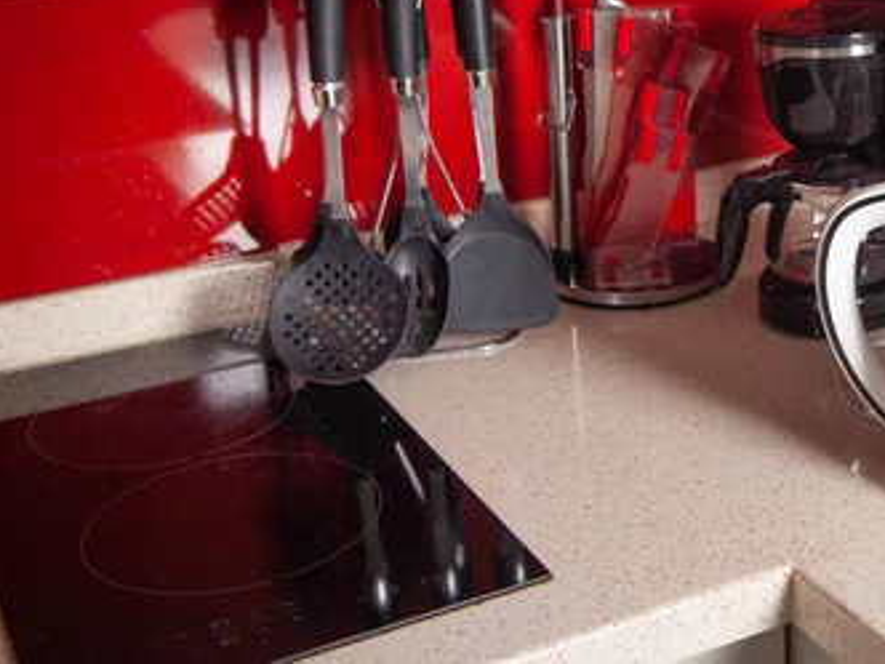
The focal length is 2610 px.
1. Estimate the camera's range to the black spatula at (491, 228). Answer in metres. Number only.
1.950
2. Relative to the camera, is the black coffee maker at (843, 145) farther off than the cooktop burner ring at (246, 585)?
yes
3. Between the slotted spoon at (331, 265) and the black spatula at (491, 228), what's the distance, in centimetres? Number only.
12.3
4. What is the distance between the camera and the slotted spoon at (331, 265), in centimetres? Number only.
190.6
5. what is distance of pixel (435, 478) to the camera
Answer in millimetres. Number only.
1753
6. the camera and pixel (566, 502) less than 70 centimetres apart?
no
